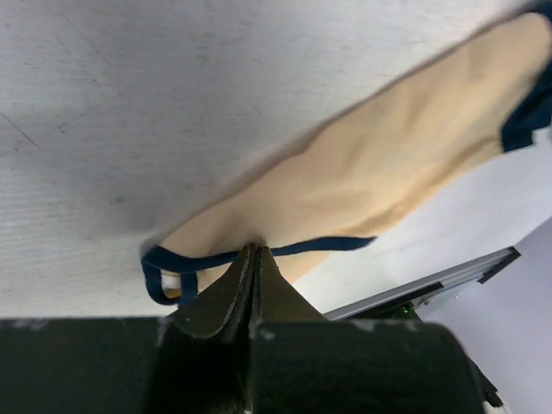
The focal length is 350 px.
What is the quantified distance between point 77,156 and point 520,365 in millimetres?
797

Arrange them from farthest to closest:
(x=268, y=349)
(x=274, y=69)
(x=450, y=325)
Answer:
(x=450, y=325), (x=274, y=69), (x=268, y=349)

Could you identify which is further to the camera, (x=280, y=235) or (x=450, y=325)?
(x=450, y=325)

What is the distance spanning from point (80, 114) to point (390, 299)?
423 mm

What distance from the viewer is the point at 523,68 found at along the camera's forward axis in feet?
0.476

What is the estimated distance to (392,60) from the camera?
12.9 centimetres

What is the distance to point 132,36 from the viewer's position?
0.083 meters

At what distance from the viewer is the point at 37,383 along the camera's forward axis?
0.096ft

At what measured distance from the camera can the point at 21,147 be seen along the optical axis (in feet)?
0.294

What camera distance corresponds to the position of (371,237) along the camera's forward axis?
0.198 meters

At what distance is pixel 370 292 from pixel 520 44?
28.4 centimetres

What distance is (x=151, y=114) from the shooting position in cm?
10.0

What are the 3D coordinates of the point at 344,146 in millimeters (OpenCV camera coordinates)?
(28, -25, 145)

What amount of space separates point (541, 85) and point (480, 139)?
0.107 ft

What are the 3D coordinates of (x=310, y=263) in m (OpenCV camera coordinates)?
(0.020, 0.033, 0.206)

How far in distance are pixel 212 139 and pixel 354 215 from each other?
3.58 inches

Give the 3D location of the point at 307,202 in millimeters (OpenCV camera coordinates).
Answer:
(14, -2, 159)

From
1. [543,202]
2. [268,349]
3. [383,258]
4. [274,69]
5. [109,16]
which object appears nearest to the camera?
[268,349]

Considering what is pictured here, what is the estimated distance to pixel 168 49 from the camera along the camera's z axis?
0.089 meters

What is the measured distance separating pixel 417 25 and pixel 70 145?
0.389 ft

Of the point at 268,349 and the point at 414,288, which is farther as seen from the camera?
the point at 414,288

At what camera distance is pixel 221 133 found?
0.118 meters

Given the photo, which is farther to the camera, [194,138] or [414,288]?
[414,288]
